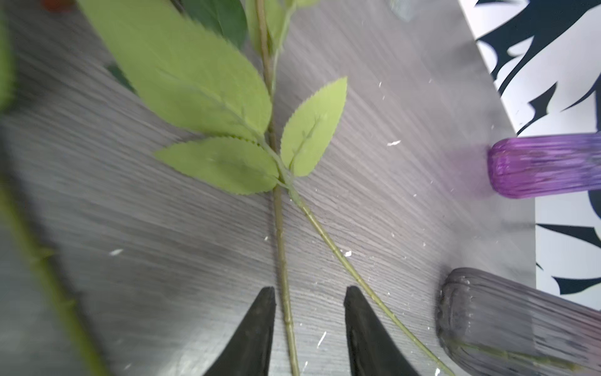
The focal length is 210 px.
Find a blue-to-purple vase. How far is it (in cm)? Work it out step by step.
Pixel: (545, 165)
Opposite edges: (543, 136), (547, 194)
Apparent size = √((547 - 543)² + (194 - 136)²) = 58 px
True size ≈ 9.1 cm
Depth = focal length · true size / apparent size = 210 · 9.1 / 58 = 32.9 cm
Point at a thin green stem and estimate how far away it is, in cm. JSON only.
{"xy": [59, 302], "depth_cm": 7.8}
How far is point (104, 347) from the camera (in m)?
0.085
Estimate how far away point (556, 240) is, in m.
0.605
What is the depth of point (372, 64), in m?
0.206
